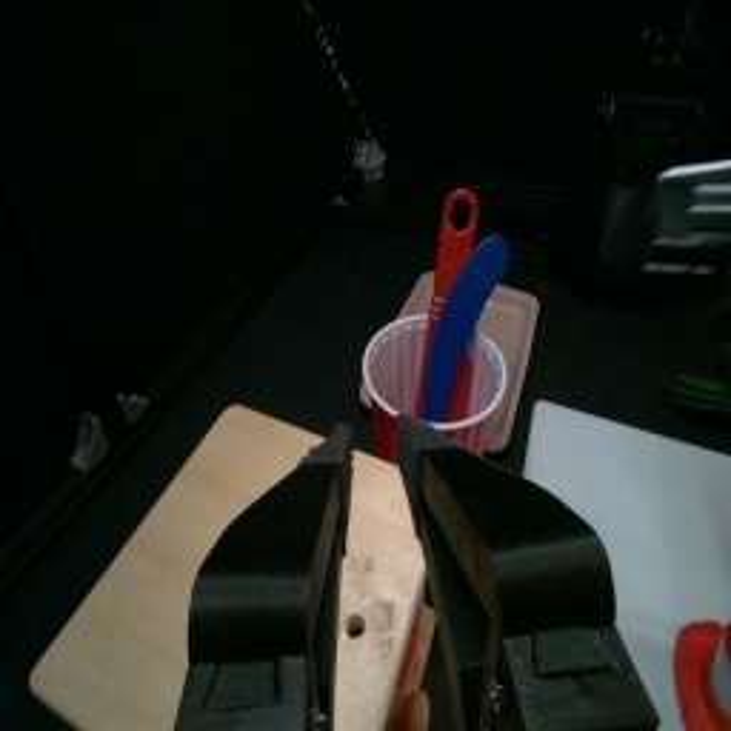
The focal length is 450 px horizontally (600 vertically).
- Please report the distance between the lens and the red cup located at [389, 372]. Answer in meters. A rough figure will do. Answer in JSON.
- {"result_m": 0.35}
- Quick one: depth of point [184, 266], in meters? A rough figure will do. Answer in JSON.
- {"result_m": 0.48}
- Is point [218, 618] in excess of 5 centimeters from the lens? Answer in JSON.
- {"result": true}
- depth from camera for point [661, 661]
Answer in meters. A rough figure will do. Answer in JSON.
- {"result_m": 0.29}
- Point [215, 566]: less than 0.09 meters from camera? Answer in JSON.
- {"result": true}
